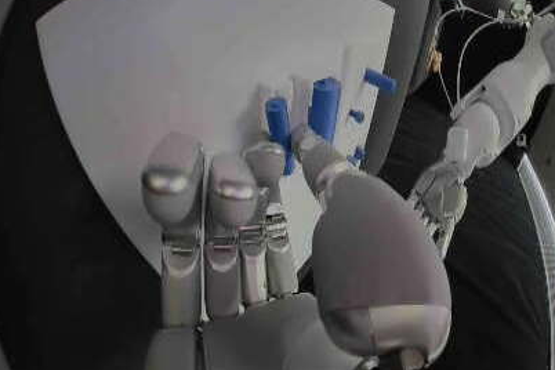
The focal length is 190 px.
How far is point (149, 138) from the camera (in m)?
0.08
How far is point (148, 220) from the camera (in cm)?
9.1
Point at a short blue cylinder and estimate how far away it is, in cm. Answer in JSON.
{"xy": [323, 109], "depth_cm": 13.9}
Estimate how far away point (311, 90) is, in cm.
16.0
